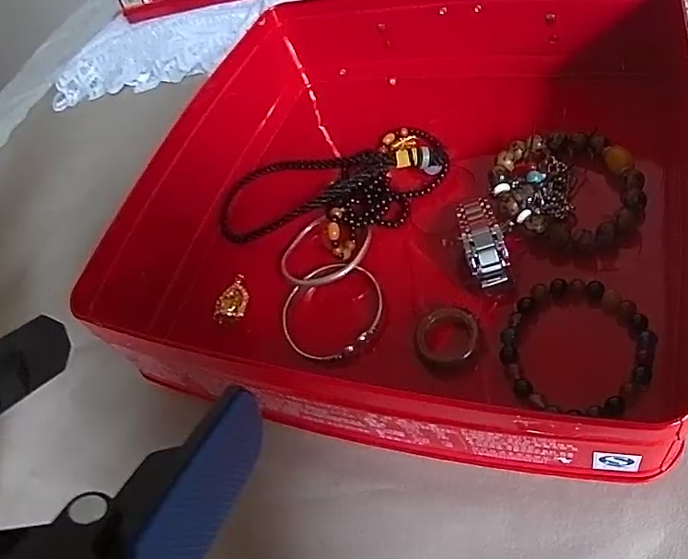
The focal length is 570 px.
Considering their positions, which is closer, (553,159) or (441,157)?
(553,159)

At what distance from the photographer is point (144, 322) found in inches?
10.97

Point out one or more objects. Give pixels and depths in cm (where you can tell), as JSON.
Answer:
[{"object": "wooden ring", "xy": [446, 338]}, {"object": "metal watch band", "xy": [484, 247]}, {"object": "black cord necklace", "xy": [303, 188]}, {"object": "gold pendant", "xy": [230, 299], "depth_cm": 28.8}, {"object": "large red tin", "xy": [414, 431], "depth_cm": 18.0}]

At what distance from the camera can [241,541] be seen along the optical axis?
216 millimetres

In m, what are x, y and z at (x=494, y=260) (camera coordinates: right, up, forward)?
(0.060, 0.008, 0.223)

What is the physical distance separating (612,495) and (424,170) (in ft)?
0.610

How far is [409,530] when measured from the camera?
195mm

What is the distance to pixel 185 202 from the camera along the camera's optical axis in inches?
11.72

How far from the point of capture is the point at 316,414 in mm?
202

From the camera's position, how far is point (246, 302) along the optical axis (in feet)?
0.935

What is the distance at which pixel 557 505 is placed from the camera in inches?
7.07

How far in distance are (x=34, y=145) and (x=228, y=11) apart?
248mm

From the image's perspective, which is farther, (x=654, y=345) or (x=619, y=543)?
(x=654, y=345)

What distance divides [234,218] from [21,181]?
0.980ft

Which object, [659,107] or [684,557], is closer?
[684,557]

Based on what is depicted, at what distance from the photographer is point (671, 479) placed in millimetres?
167

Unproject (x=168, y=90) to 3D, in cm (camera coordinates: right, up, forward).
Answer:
(-15.9, 15.6, 45.7)
